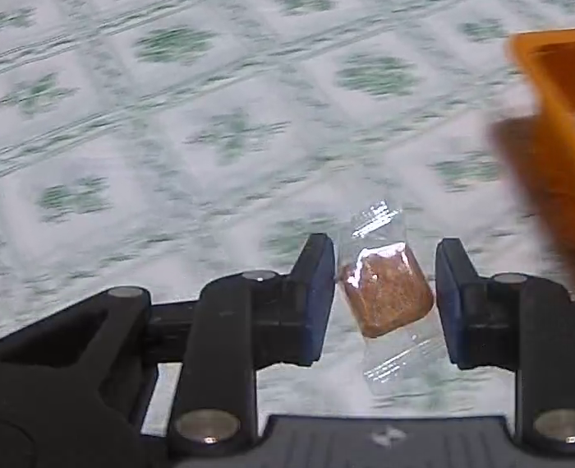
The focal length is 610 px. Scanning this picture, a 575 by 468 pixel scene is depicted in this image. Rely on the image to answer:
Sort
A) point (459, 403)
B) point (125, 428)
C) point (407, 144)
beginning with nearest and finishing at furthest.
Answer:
point (125, 428)
point (459, 403)
point (407, 144)

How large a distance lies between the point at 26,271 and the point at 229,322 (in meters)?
0.234

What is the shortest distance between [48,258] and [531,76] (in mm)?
266

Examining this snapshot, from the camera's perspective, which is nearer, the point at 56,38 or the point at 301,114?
the point at 301,114

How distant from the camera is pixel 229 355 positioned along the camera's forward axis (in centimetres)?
8.4

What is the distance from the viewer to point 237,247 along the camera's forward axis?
0.307 metres

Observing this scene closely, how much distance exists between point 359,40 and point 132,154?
0.560 feet

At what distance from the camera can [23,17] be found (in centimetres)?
39.6

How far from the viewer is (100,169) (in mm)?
328

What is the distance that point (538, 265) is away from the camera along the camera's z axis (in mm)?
304

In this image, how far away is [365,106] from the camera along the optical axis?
1.186 feet

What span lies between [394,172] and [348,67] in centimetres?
8.7

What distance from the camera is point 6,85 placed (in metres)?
0.359

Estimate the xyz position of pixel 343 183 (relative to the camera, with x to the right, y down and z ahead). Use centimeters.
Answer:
(3.0, -2.7, 33.1)

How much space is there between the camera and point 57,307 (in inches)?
11.15

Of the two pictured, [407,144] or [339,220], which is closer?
[339,220]

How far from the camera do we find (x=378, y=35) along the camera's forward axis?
1.306 ft

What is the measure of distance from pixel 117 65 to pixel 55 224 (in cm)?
12.1

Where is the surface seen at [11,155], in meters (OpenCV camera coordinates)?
(-0.162, -0.037, 0.330)

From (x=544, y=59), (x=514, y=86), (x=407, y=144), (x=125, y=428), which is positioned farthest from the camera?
(x=514, y=86)

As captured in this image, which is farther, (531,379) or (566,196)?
(566,196)

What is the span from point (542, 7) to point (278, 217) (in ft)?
0.941

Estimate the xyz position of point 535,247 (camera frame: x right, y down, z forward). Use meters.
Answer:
(0.131, 0.011, 0.310)
